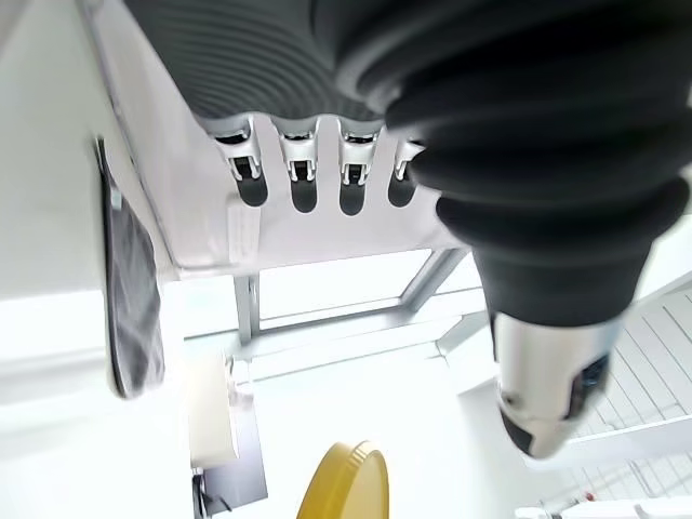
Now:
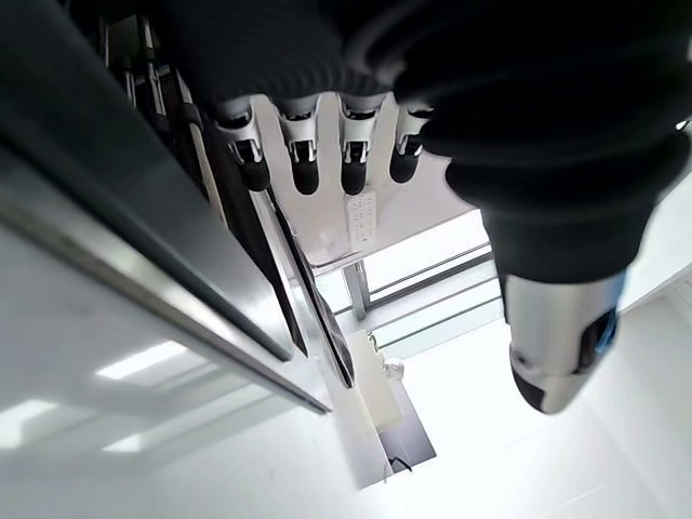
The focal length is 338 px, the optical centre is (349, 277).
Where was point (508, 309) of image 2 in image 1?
on the gripper
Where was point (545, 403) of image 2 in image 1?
on the gripper
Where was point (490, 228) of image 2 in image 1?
on the gripper
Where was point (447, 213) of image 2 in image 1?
[336, 252]
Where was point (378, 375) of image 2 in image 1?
[221, 401]
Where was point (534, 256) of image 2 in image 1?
on the gripper
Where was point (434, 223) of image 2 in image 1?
[321, 258]
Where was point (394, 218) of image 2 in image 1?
[279, 241]
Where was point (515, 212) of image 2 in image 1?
on the gripper
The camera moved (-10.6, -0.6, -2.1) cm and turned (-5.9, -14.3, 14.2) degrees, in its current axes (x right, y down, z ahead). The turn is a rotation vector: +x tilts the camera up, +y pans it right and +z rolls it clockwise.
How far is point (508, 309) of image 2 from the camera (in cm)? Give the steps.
Match in image 1: it moves with the camera, so can't triangulate
Depth ~ 7.9 cm
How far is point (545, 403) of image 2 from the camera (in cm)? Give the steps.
Match in image 1: it moves with the camera, so can't triangulate
Depth ~ 8.9 cm
